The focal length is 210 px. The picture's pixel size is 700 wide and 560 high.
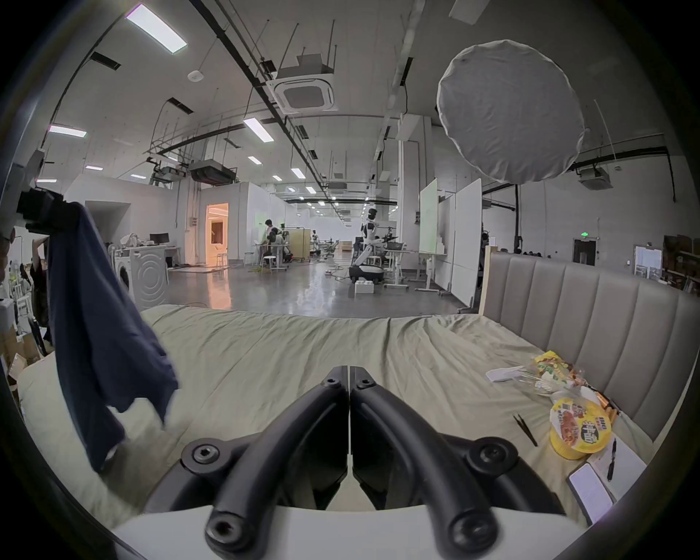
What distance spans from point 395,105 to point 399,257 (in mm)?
4032

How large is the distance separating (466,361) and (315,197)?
8.007 m

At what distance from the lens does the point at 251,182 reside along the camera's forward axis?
708.4 cm

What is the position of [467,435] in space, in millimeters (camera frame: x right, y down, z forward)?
(236, 314, 296)

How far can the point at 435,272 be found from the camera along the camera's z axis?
410.5 centimetres

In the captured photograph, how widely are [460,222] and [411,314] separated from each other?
65.17 inches

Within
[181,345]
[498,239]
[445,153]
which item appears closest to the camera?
[181,345]

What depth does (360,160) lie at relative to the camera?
24.237 feet

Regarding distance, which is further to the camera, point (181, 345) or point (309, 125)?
point (309, 125)

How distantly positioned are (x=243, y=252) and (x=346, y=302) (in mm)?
5154

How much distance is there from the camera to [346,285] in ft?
13.391

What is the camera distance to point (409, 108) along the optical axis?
4.502 m

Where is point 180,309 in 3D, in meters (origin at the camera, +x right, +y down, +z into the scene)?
(-0.947, 0.164, 0.891)

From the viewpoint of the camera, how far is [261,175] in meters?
7.111

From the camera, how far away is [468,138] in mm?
819

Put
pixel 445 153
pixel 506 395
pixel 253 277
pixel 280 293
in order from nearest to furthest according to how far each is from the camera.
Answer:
pixel 506 395
pixel 280 293
pixel 253 277
pixel 445 153

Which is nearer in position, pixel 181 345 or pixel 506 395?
pixel 506 395

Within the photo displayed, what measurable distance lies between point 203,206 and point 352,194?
580.3 centimetres

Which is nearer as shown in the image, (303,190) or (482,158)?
(482,158)

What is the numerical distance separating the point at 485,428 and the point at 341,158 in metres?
8.907

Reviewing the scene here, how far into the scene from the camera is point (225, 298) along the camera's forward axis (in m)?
2.987

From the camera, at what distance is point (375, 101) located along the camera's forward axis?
4313mm

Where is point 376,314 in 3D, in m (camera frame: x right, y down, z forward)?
(0.320, 0.426, 2.505)
